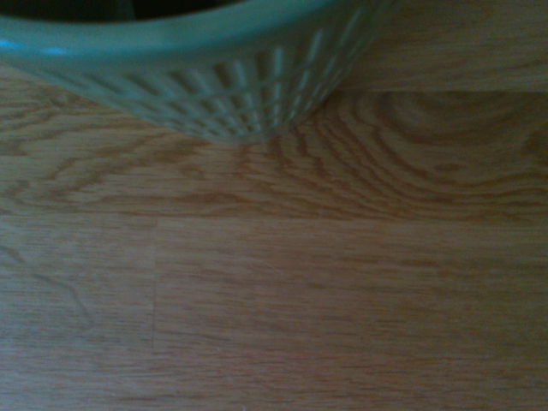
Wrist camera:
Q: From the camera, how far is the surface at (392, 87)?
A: 20.4 cm
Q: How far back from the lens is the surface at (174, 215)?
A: 20.6 cm
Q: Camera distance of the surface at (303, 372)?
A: 20.2 cm
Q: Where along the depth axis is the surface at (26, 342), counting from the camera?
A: 20.4 cm
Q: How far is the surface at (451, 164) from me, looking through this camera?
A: 20.4 cm
